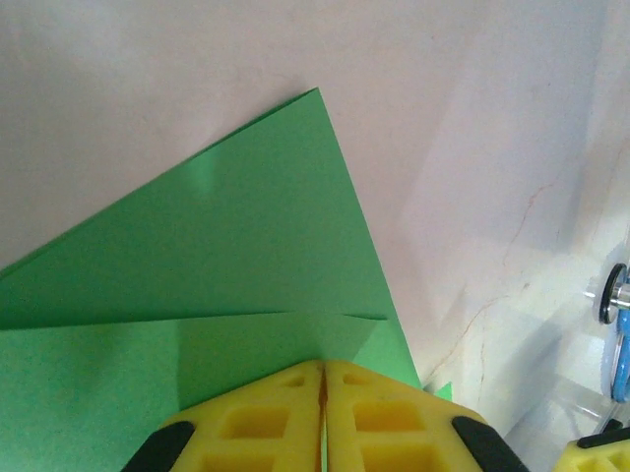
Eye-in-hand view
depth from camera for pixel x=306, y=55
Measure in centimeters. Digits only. 7.4
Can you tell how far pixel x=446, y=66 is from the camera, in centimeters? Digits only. 10.3
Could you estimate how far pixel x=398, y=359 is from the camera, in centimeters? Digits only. 11.4
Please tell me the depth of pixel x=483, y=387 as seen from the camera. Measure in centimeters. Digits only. 16.5
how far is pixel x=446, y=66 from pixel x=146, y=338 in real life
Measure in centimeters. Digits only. 9.7
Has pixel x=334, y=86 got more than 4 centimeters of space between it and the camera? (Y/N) Y
